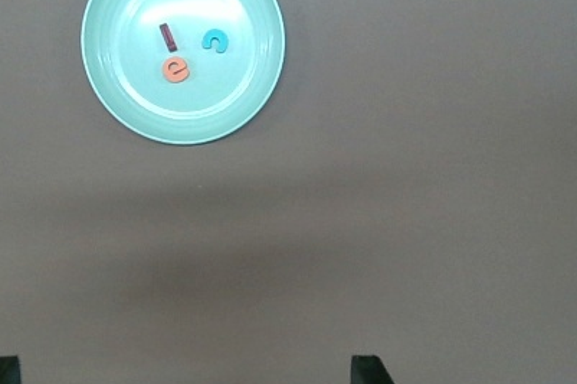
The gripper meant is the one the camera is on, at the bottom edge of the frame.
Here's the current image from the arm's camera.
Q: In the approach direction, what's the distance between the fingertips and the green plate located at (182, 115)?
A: 41.2 centimetres.
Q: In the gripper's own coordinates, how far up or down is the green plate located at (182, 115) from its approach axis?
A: 6.8 centimetres up.
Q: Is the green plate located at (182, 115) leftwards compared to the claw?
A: Yes.
